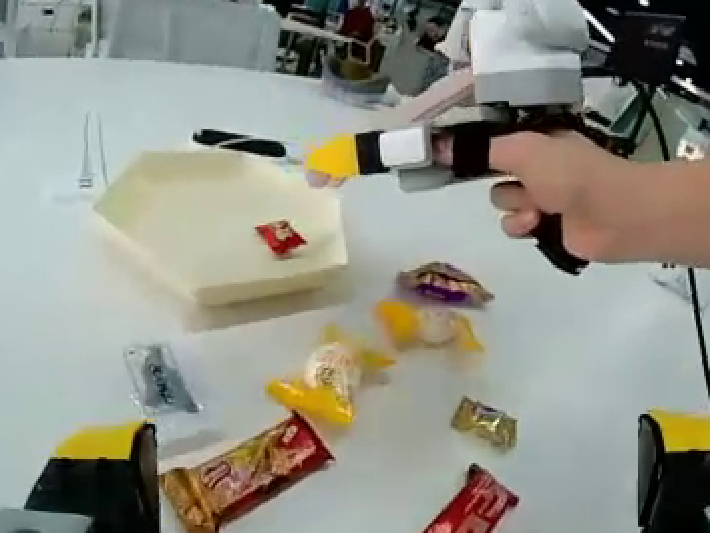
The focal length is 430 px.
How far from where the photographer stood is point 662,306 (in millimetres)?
495

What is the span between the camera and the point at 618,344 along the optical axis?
14.98 inches

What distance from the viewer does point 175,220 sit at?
336 millimetres

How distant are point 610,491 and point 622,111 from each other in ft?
6.577

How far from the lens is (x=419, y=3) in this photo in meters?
4.837

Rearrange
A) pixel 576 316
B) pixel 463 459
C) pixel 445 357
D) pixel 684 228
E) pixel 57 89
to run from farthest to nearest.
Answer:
pixel 57 89 > pixel 576 316 > pixel 445 357 > pixel 463 459 > pixel 684 228

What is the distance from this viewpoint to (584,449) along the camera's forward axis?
0.251 metres

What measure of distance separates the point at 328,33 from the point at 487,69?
11.123 feet

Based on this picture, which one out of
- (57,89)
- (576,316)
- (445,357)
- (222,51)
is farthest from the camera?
(222,51)

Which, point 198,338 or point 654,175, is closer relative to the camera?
point 654,175

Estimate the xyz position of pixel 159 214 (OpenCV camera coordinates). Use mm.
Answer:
(-166, -41, 332)

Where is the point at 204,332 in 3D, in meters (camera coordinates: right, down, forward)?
(-0.095, 0.043, 0.256)

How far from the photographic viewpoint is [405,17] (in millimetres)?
4939

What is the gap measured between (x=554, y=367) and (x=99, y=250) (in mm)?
375

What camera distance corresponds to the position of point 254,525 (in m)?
0.166

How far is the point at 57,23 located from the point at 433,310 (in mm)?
2544

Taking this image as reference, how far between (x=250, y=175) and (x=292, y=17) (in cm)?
381.1

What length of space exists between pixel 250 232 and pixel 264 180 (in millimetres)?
82

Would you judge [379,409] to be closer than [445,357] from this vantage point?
Yes

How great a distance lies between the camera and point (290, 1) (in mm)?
3546

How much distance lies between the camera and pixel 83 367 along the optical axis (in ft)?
0.659

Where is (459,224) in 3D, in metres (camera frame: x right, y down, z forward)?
(0.129, -0.052, 0.516)

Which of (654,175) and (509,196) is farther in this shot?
(509,196)
